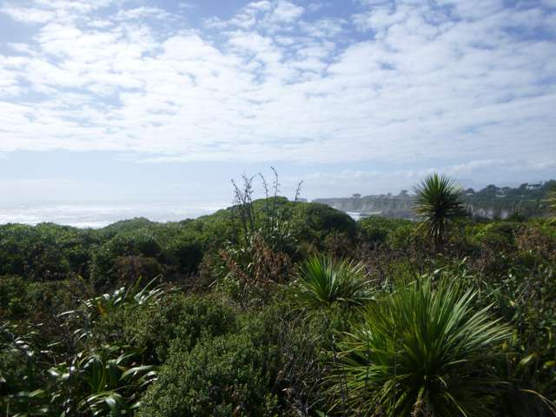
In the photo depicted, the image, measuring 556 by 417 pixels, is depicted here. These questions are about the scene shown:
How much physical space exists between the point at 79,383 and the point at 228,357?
1.38 m

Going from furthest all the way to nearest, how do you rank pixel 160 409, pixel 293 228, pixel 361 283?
pixel 293 228
pixel 361 283
pixel 160 409

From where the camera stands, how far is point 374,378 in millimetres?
3129

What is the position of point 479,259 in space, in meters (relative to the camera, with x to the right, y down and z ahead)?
(3.13, 0.79, 6.11)

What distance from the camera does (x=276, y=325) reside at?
368cm

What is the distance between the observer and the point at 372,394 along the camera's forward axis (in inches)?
124

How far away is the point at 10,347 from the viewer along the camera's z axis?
3.73 m

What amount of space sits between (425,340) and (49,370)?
315 cm

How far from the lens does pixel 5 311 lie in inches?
202

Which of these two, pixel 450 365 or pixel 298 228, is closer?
pixel 450 365

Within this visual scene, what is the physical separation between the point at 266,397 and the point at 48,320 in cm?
315

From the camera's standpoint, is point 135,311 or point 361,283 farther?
point 361,283

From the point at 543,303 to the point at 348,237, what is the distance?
30.2 feet

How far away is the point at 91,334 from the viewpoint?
3928 millimetres

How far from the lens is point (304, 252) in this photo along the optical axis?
8.92 meters

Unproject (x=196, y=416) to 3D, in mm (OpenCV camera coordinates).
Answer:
(-536, 1374, 2588)

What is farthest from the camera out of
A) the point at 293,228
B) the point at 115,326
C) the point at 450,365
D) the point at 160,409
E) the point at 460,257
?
the point at 293,228

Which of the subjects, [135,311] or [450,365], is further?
[135,311]

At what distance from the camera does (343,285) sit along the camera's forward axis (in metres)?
5.32

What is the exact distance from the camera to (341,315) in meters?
4.60

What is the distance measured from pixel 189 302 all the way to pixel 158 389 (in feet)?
4.43

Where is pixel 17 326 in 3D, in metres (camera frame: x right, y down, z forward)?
(-3.02, 1.37, 4.55)

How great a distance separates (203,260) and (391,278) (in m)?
4.36
